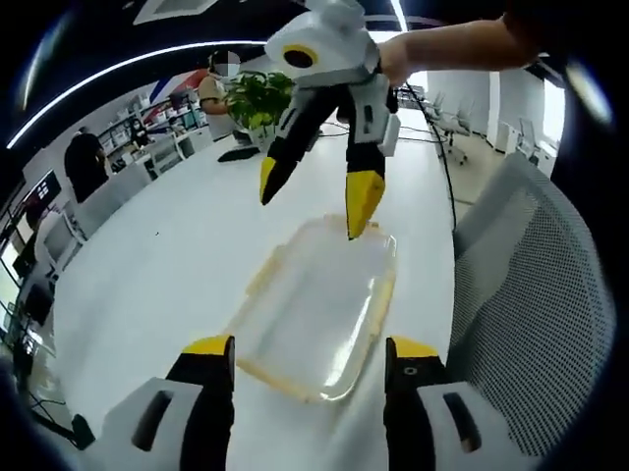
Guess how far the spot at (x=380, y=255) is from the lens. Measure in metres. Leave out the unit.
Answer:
0.276
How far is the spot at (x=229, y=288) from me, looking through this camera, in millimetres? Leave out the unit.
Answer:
265
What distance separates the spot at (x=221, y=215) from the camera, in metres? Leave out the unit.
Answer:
0.407
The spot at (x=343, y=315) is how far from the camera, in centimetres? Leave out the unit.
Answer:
22.0
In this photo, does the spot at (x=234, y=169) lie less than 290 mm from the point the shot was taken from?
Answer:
no
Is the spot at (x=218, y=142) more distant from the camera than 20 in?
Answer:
yes
